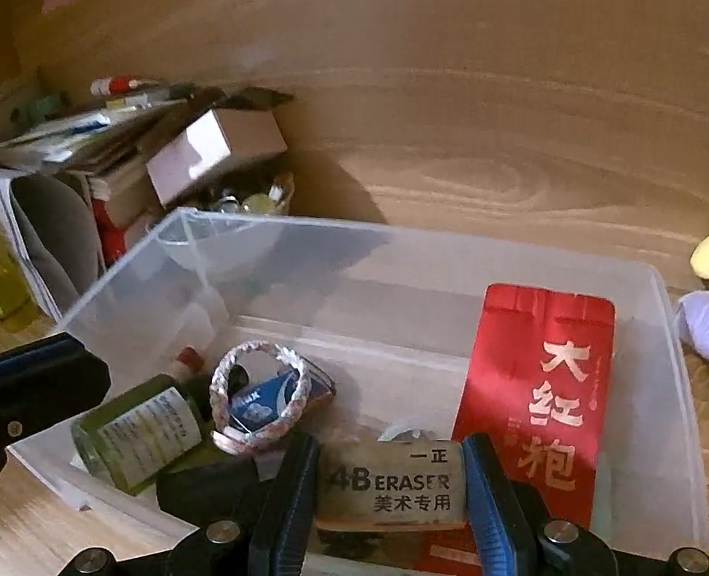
<question>Depth to the surface at <530, 432>, please. [metres]</question>
<answer>0.144</answer>
<question>Depth to the surface at <60, 277>, please. [metres]</question>
<answer>0.273</answer>
<question>Depth to the surface at <685, 315>, please. [metres]</question>
<answer>0.176</answer>
<question>Depth to the surface at <417, 524>, please. [metres]</question>
<answer>0.101</answer>
<question>Depth to the surface at <59, 244>, please. [metres]</question>
<answer>0.266</answer>
<question>Depth to the surface at <283, 305>, please. [metres]</question>
<answer>0.264</answer>
<question>Say how far the surface at <264, 79> is from the surface at <685, 315>. [metres]</question>
<answer>0.306</answer>
<question>Let me know the depth of the surface at <264, 79>. [metres]</question>
<answer>0.300</answer>
